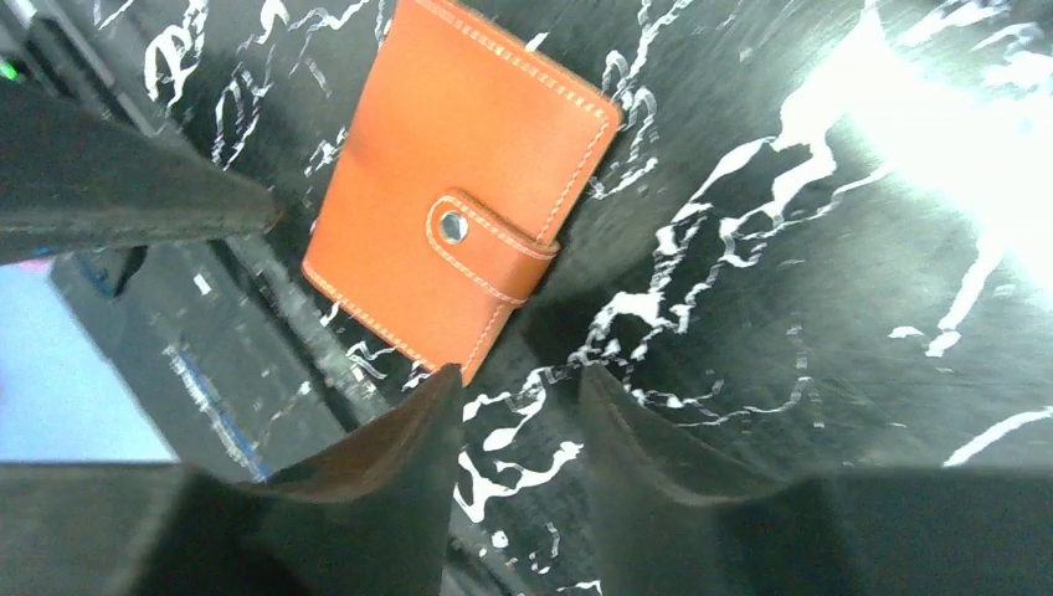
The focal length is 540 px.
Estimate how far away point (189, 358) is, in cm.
27.2
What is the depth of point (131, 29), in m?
0.23
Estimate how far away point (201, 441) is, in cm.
28.0
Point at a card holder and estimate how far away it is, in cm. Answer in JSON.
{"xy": [481, 135], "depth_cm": 15.4}
